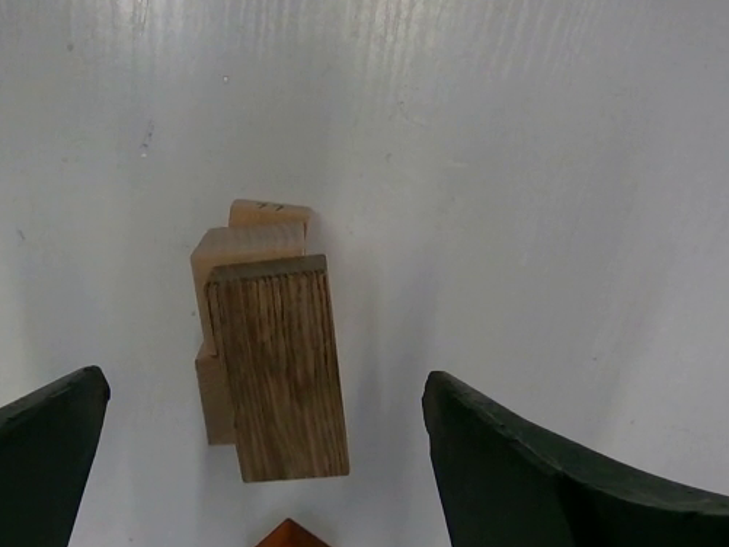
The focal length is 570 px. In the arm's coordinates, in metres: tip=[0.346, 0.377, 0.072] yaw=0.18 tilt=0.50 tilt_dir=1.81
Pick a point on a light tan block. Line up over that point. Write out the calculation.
Light tan block: pixel (210, 374)
Spot straight below the gripper: (261, 380)
Offset right in the picture ≈ -0.014 m
Offset up in the picture ≈ 0.001 m
Picture right, in the arm's axes = (cos(yaw), sin(yaw)) = (cos(0.18), sin(0.18)) = (0.984, 0.179)
Picture up, in the arm's axes = (-sin(yaw), cos(yaw)) = (-0.179, 0.984)
Move = offset right * picture right + offset up * picture up = -0.014 * (0.984, 0.179) + 0.001 * (-0.179, 0.984) = (-0.014, -0.002) m
Goal = tip + move = (0.346, 0.377) + (-0.014, -0.002) = (0.332, 0.375) m
Length of the move = sqrt((-0.014)^2 + (-0.002)^2) = 0.014 m
Lined up before moving (within 0.02 m)? 0.014 < 0.02, so yes
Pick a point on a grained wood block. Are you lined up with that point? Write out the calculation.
Grained wood block: pixel (268, 306)
Spot straight below the gripper: (261, 380)
Offset right in the picture ≈ 0.002 m
Offset up in the picture ≈ 0.022 m
Picture right, in the arm's axes = (cos(yaw), sin(yaw)) = (cos(0.18), sin(0.18)) = (0.984, 0.179)
Picture up, in the arm's axes = (-sin(yaw), cos(yaw)) = (-0.179, 0.984)
Move = offset right * picture right + offset up * picture up = 0.002 * (0.984, 0.179) + 0.022 * (-0.179, 0.984) = (-0.002, 0.022) m
Goal = tip + move = (0.346, 0.377) + (-0.002, 0.022) = (0.344, 0.399) m
Length of the move = sqrt((-0.002)^2 + 0.022^2) = 0.022 m
Lined up (within 0.02 m)? 0.022 >= 0.02, so no
